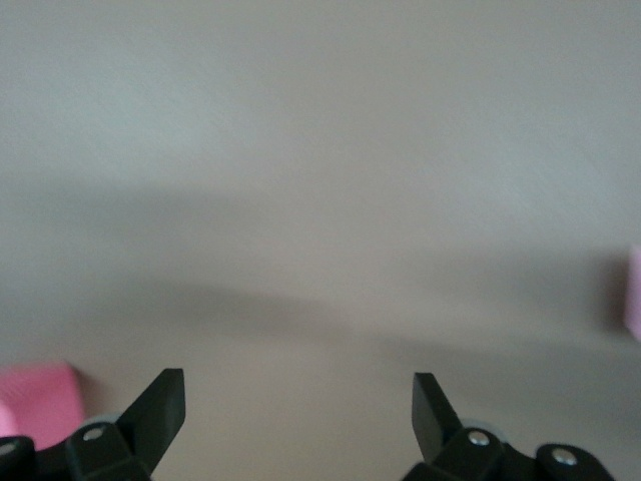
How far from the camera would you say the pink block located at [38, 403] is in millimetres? 270
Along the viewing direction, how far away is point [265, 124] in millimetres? 271
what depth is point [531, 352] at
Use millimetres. 282
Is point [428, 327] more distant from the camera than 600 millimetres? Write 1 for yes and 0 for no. 0
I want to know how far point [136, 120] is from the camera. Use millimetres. 277
